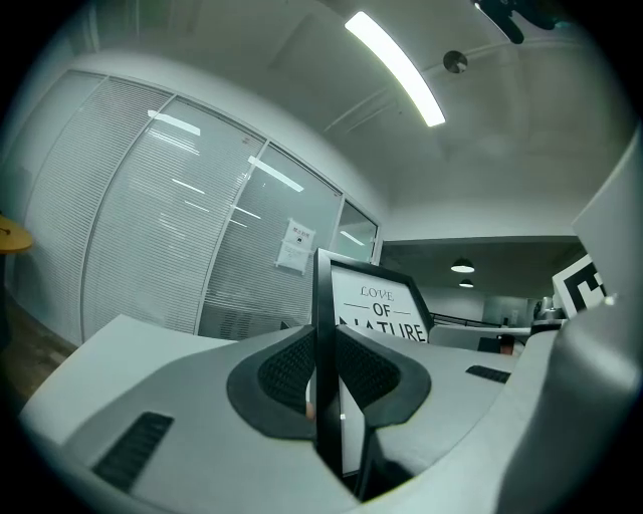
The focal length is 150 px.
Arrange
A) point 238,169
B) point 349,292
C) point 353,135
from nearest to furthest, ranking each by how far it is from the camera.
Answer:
point 349,292 → point 238,169 → point 353,135

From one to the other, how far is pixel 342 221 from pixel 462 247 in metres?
3.48

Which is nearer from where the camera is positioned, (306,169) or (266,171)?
(266,171)

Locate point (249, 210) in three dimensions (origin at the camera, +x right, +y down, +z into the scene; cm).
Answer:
(-66.1, -40.0, 126.6)

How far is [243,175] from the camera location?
120.1 centimetres

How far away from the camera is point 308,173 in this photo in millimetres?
1624

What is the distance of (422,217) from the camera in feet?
7.12

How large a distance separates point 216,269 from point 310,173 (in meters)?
1.41

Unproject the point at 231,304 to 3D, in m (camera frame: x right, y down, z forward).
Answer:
(-0.810, 0.446, 1.193)

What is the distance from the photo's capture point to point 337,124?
1823 millimetres

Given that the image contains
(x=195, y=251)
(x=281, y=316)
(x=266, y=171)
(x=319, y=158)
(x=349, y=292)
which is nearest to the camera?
(x=349, y=292)

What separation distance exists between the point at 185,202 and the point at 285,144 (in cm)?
116.1

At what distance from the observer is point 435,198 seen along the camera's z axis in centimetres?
206.1

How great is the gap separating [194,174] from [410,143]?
2997 mm

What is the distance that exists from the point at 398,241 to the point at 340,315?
2.64 metres

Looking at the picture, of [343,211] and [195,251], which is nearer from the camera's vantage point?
[195,251]

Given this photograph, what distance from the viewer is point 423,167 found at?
2.32 m

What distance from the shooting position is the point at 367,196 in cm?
229.1

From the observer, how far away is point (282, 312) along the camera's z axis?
150.5 centimetres

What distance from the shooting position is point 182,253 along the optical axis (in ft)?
3.08

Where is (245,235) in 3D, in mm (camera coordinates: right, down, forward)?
(-685, -170, 1257)

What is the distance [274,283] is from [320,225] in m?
0.83

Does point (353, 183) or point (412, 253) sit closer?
point (353, 183)
